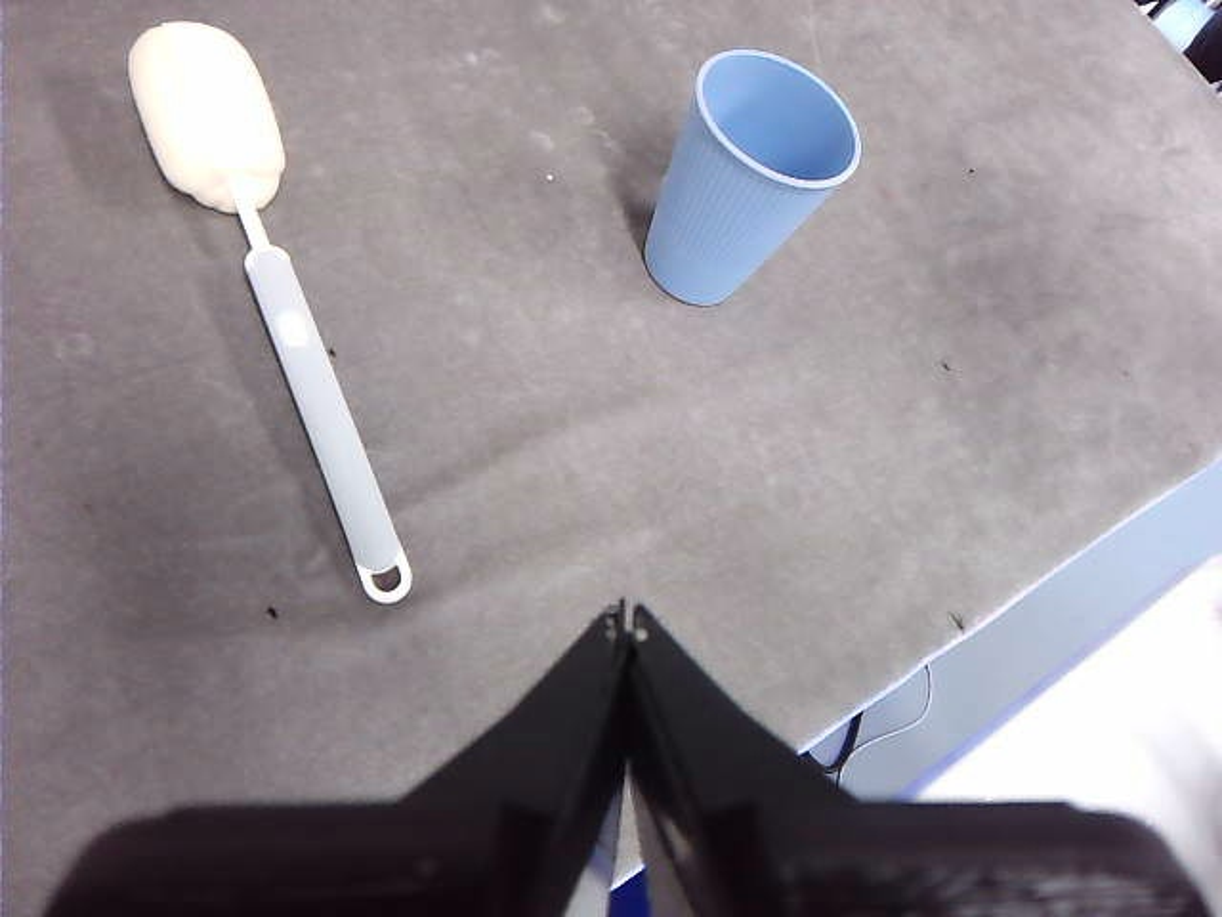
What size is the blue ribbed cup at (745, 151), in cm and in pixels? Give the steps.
Actual span ≈ 11.6 cm
Endpoints: (646, 250), (818, 79)
Span in the image = √((818 - 646)² + (250 - 79)²) = 243 px
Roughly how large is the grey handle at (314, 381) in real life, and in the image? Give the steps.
Actual span ≈ 16.7 cm
Endpoints: (264, 247), (395, 599)
Span in the image = √((395 - 264)² + (599 - 247)²) = 376 px
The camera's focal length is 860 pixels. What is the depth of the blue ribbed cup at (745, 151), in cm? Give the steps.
Distance from the camera = focal length × actual span / span in the image = 860 × 11.6 / 243 = 41.1 cm
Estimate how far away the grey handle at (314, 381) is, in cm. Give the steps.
Distance from the camera = focal length × actual span / span in the image = 860 × 16.7 / 376 = 38.2 cm
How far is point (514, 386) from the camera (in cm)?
41.3
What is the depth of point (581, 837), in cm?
9.1
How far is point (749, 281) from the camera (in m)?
0.50
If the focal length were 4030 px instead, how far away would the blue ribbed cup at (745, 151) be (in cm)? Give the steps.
Distance from the camera = focal length × actual span / span in the image = 4030 × 11.6 / 243 = 192.4 cm
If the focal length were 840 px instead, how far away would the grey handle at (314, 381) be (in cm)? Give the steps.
Distance from the camera = focal length × actual span / span in the image = 840 × 16.7 / 376 = 37.3 cm
